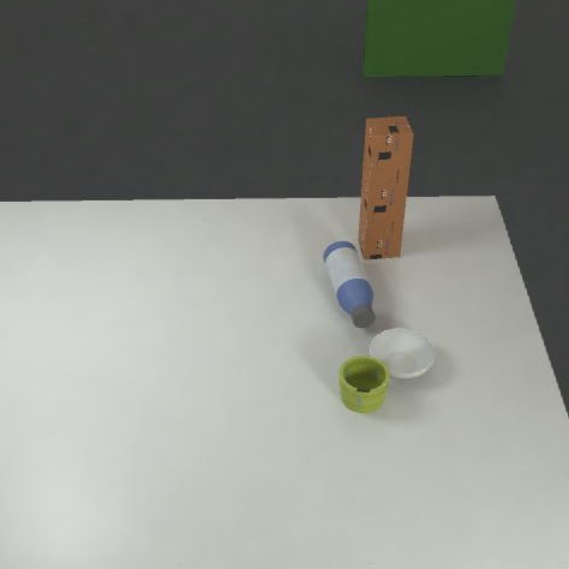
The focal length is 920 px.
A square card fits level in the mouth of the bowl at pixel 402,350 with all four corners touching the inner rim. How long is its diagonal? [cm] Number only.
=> 8
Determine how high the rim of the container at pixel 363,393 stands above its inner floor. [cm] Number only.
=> 4
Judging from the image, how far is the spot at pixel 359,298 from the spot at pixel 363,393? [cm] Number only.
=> 17
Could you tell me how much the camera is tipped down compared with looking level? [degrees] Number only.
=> 41
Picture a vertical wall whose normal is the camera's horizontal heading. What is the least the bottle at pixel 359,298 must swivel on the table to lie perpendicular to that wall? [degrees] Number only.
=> 11
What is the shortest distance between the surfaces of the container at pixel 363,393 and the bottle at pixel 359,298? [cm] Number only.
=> 8
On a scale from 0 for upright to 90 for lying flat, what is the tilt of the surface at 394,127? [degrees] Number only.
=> 90
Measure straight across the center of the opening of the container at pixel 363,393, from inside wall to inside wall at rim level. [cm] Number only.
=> 5
